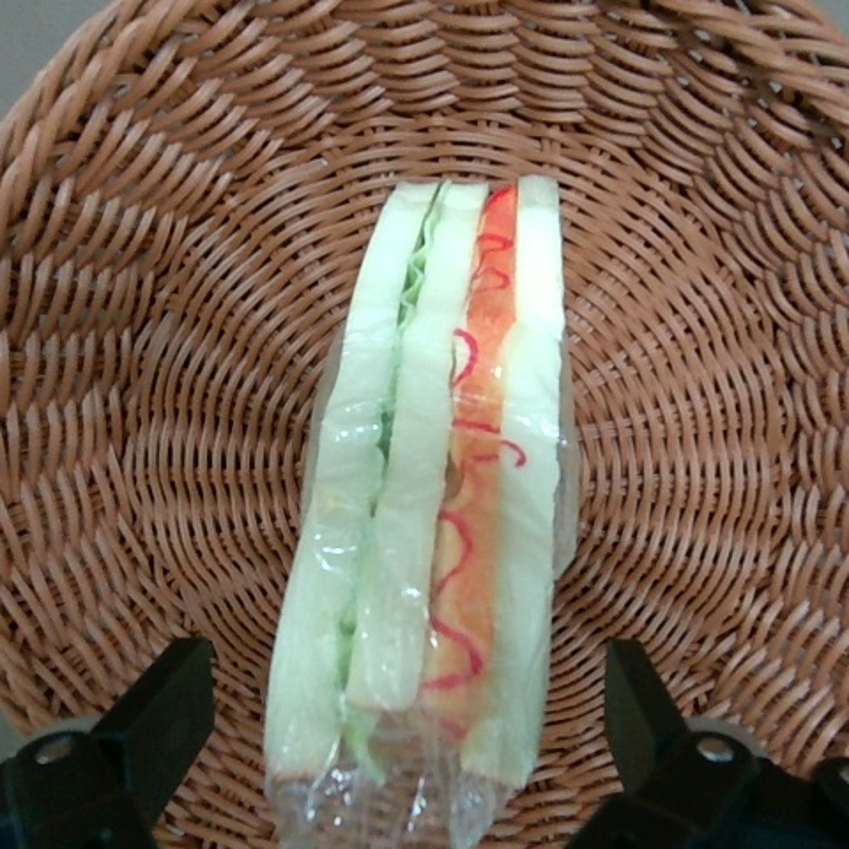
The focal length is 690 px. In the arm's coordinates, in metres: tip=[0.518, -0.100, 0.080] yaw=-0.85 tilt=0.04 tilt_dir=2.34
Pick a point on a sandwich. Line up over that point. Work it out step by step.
Sandwich: at (434, 512)
Going straight down, the gripper lands at: (413, 653)
Error right in the picture ≈ 0.009 m
Error up in the picture ≈ 0.043 m
Picture right, in the arm's axes = (cos(yaw), sin(yaw)) = (cos(-0.85), sin(-0.85)) = (0.660, -0.751)
Picture up, in the arm's axes = (-sin(yaw), cos(yaw)) = (0.751, 0.660)
Move = error right × picture right + error up × picture up = 0.009 × (0.660, -0.751) + 0.043 × (0.751, 0.660) = (0.038, 0.022) m
New position = tip + move = (0.518, -0.100) + (0.038, 0.022) = (0.556, -0.078) m
Length of the move = √(0.038² + 0.022²) = 0.044 m
Lined up already (within 0.02 m)? 0.044 ≥ 0.02, so no
